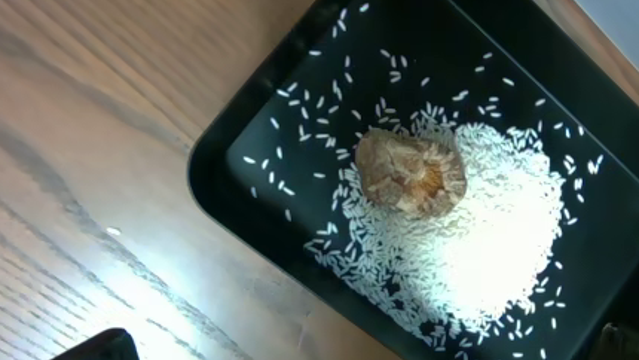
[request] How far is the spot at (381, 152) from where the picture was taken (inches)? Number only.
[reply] 10
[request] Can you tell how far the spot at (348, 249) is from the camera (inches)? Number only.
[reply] 11
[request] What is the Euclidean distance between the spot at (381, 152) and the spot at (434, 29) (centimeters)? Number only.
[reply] 8
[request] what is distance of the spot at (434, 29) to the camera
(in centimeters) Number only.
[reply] 27
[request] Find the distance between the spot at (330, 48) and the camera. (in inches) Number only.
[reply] 10
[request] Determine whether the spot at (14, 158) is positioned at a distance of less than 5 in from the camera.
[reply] no
